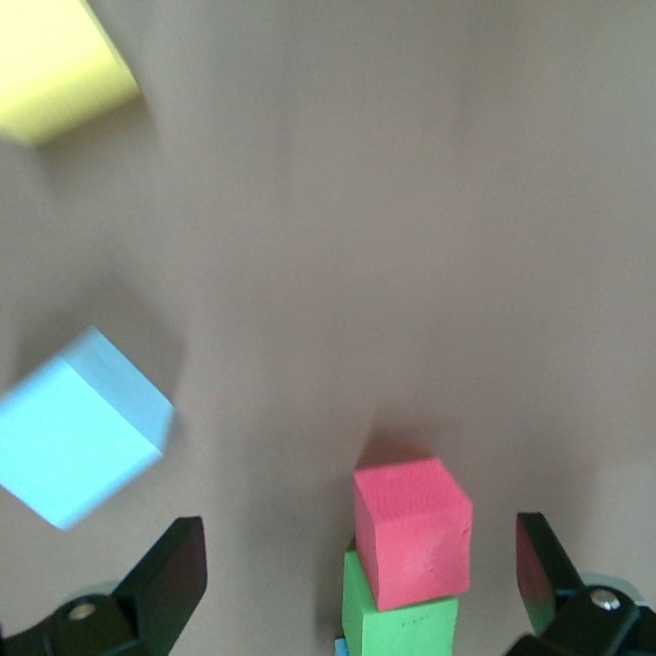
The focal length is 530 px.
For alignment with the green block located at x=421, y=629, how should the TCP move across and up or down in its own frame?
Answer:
right by 2.8 centimeters / down by 14.1 centimeters
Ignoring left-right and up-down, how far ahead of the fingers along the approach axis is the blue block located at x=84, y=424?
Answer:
8.1 centimeters
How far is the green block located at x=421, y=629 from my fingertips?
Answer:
20.3 centimeters
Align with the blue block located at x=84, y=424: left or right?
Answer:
left
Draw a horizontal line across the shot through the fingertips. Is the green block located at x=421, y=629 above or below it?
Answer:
below
